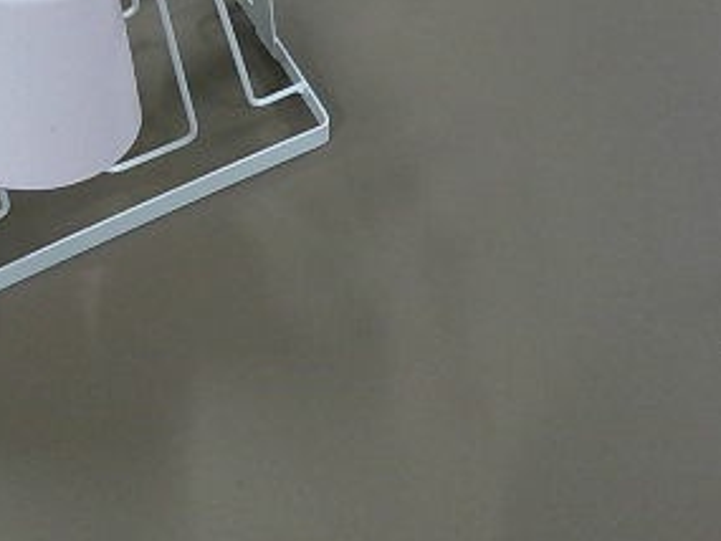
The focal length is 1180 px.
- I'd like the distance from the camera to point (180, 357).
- 497mm
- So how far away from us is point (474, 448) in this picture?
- 479mm
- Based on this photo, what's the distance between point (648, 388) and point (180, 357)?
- 196mm
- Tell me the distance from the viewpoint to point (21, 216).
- 528mm
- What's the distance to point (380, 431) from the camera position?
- 483mm
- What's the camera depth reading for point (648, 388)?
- 492mm
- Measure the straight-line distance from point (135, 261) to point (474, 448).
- 167mm
